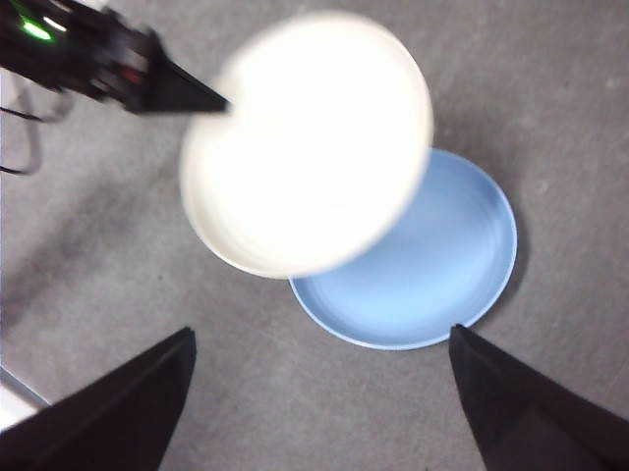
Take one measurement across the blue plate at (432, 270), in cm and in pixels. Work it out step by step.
Physical size ~ 18.6 cm
Edge pixels: (342, 339), (503, 192)
Apparent size = sqrt((503 - 342)**2 + (339 - 192)**2) = 218 px
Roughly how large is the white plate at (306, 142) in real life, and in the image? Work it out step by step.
Physical size ~ 19.8 cm
Edge pixels: (238, 269), (378, 26)
Apparent size = sqrt((378 - 238)**2 + (269 - 26)**2) = 280 px
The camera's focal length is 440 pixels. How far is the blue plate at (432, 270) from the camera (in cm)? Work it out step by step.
Depth = focal length * physical size / apparent size = 440 * 18.6 / 218 = 37.5 cm
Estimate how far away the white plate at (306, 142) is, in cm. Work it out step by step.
Depth = focal length * physical size / apparent size = 440 * 19.8 / 280 = 31.1 cm
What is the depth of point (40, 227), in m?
0.56
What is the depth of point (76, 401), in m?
0.08
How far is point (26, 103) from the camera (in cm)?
72.2
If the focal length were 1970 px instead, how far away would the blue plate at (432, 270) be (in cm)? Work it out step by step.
Depth = focal length * physical size / apparent size = 1970 * 18.6 / 218 = 168.1 cm
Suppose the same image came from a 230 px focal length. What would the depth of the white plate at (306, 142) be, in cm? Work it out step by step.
Depth = focal length * physical size / apparent size = 230 * 19.8 / 280 = 16.3 cm
